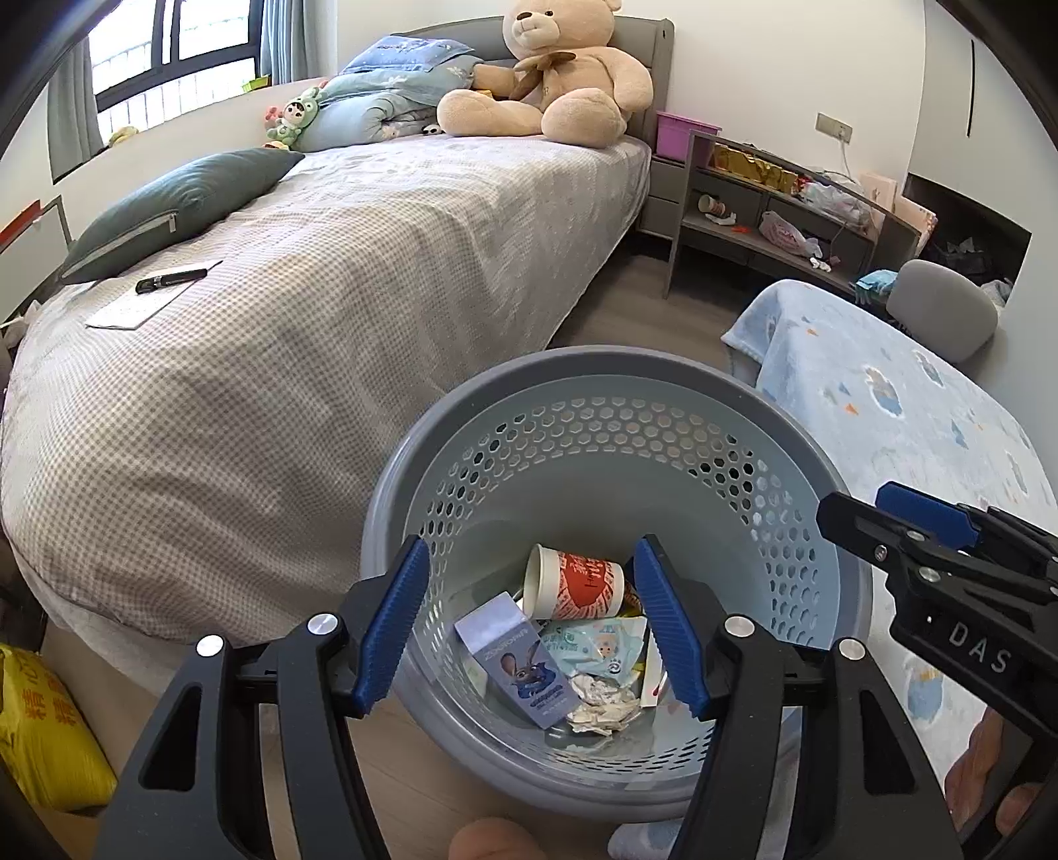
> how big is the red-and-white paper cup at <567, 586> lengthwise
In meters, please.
Around 0.090 meters.
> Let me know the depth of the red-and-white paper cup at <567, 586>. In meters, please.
Around 0.329 meters.
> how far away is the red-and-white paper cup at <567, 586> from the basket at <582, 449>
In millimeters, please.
Around 116 millimeters.
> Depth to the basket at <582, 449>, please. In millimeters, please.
Around 310 millimeters.
